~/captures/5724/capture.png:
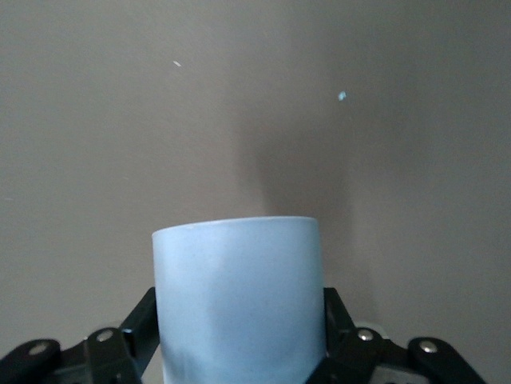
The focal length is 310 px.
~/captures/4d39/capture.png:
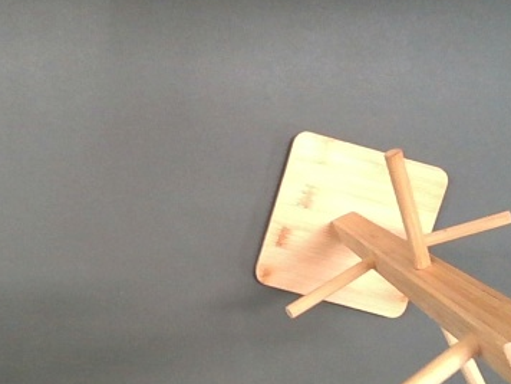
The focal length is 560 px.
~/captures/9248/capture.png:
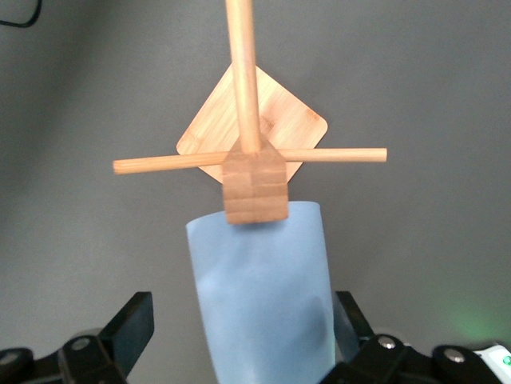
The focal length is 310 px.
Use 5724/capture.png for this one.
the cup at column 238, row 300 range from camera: 11cm
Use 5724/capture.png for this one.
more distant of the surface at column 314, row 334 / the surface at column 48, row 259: The surface at column 48, row 259
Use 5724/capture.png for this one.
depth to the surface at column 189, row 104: 28cm
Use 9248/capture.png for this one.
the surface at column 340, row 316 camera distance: 14cm
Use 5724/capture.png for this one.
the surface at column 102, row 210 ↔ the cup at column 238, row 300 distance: 23cm
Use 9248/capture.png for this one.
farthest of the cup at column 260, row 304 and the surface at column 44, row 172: The surface at column 44, row 172
